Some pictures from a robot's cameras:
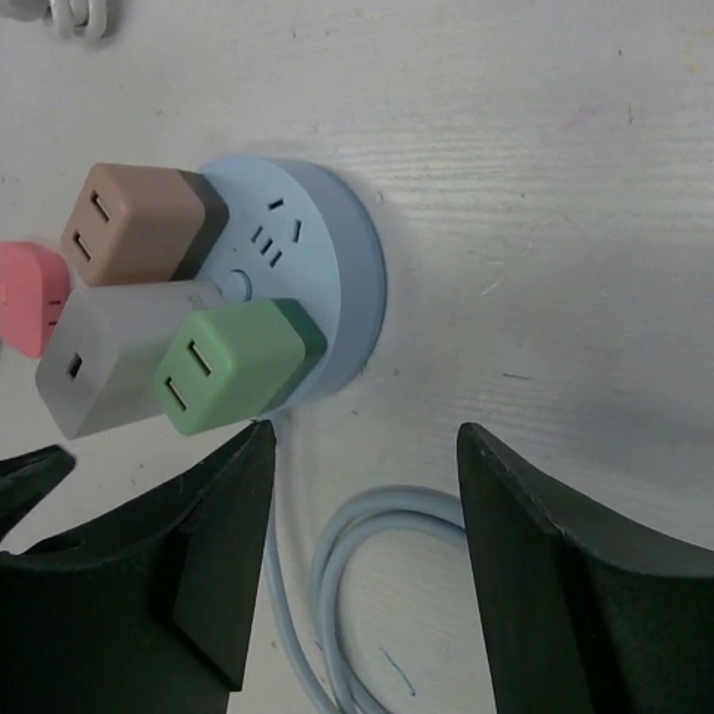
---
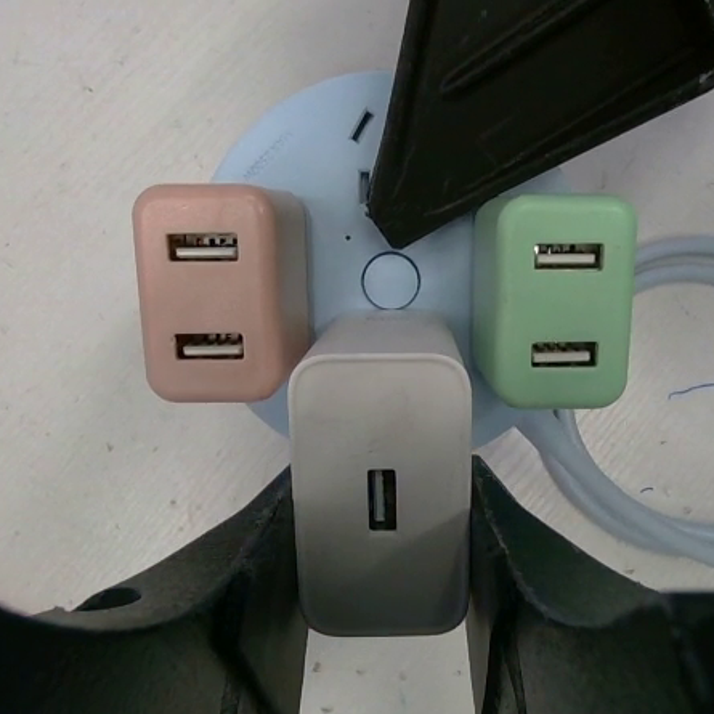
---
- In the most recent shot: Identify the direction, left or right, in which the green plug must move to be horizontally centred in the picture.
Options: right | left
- left
